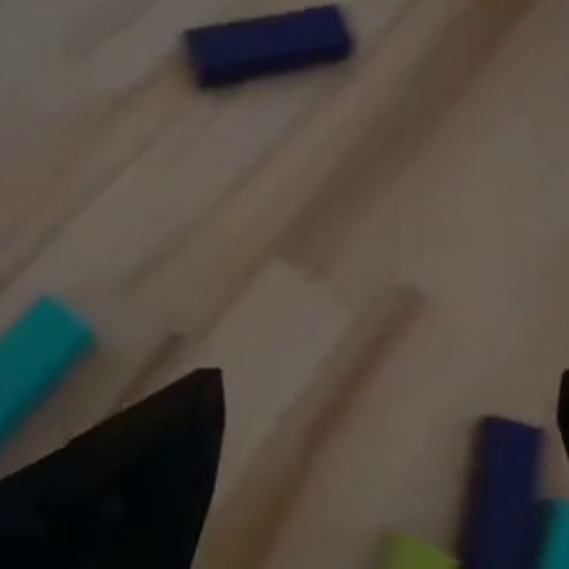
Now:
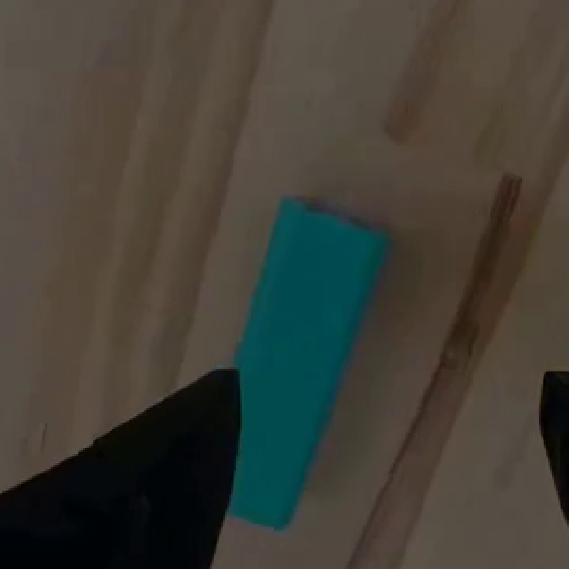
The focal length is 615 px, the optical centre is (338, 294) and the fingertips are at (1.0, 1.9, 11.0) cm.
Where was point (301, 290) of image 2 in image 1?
[26, 343]
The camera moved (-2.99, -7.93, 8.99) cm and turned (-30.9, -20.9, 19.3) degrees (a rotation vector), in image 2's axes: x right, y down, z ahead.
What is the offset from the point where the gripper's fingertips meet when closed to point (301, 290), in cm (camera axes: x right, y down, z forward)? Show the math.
In image 1: (26, 343)
Lens distortion: small
With the camera's turn undone = (26, 343) rotated by (30.9, 20.9, -19.3) degrees = (238, 71)
Shift in y = 71 − 290 = -219 px
Pixels from centre = 71 − 294 = -223 px
Depth = (focal length × move down − pixels from centre × move ahead) ÷ shift = (615 × (-7.93) − (-223) × 8.99) ÷ (-219) = (-4876.95 − (-2004.77)) ÷ (-219) = -2872.18 ÷ (-219) = 13.1 cm
Right of the camera = (x − centre x) × depth ÷ focal length = (301 − 338) × 13.1 ÷ 615 = -0.8 cm
Down from the camera = (y − centre y) × depth ÷ focal length = (290 − 294) × 13.1 ÷ 615 = -0.1 cm
From the fingertips = (right, down, depth) − fingertips = (-0.8, -0.1, 13.1) − (1.0, 1.9, 11.0) = (-1.8, -2.0, 2.1) cm
Is that point where the fingertips would close? no
